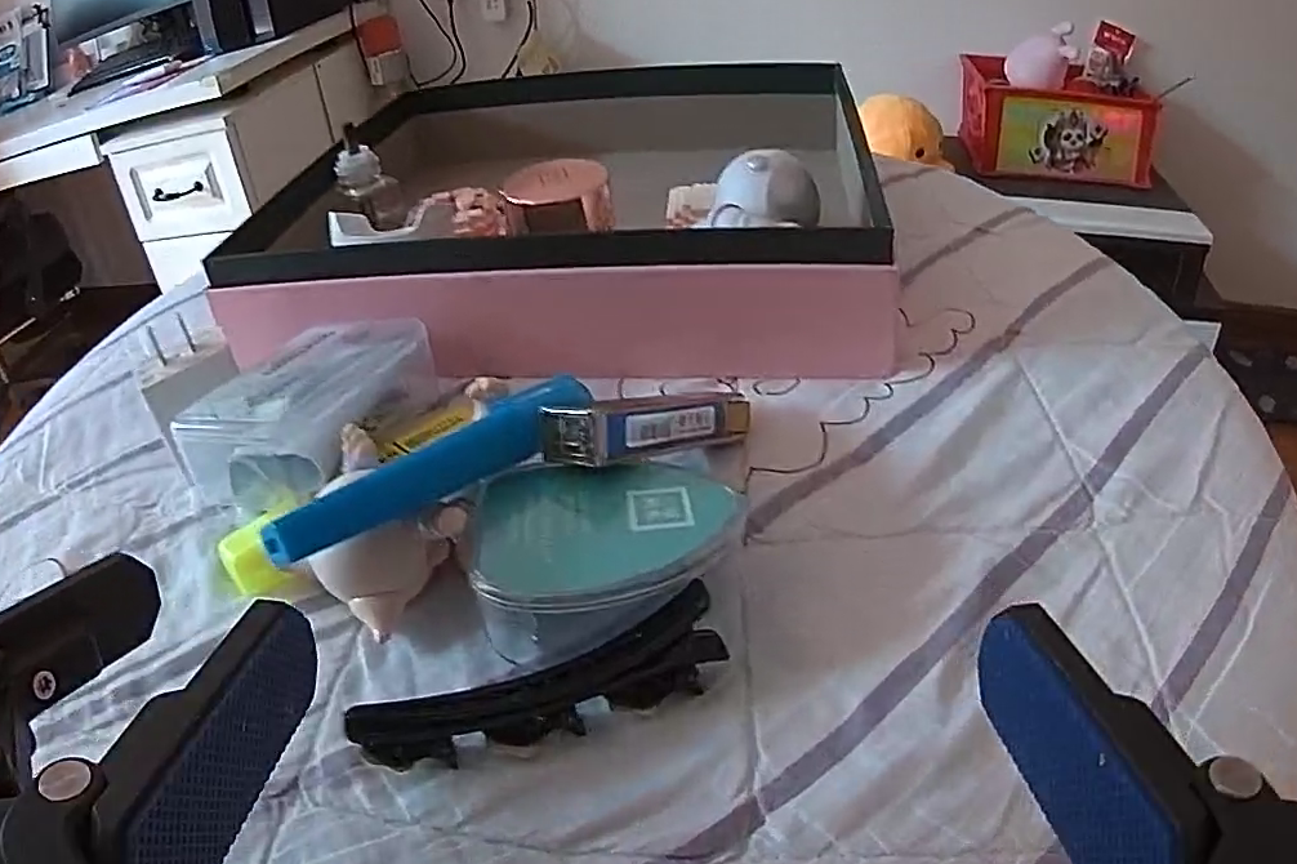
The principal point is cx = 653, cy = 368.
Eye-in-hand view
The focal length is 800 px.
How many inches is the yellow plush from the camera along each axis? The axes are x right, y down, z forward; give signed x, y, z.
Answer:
(15.6, -15.3, 43.8)
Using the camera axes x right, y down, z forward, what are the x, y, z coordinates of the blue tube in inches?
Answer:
(-1.4, 0.5, 8.2)
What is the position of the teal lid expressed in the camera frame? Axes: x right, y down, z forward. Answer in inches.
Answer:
(-0.9, 1.5, 7.6)
